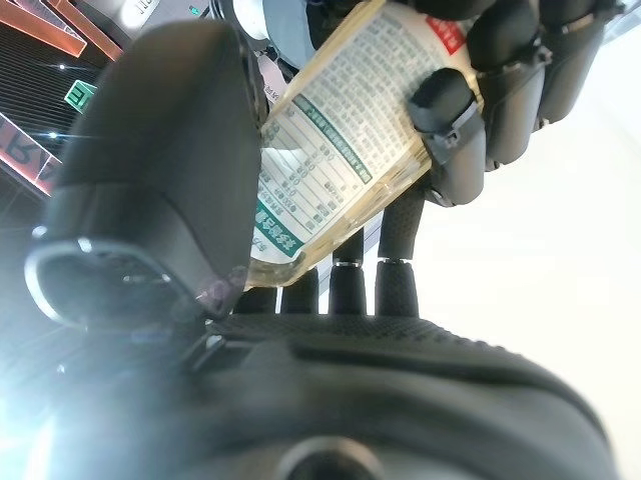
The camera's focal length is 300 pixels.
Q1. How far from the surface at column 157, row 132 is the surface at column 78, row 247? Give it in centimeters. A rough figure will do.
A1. 2 centimeters

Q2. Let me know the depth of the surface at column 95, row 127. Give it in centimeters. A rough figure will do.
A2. 5 centimeters

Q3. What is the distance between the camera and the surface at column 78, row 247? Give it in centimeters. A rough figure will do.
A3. 4 centimeters

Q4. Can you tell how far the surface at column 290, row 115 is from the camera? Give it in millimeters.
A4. 84 millimeters

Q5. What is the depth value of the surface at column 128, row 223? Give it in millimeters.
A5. 44 millimeters

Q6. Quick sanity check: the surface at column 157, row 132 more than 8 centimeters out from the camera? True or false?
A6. false

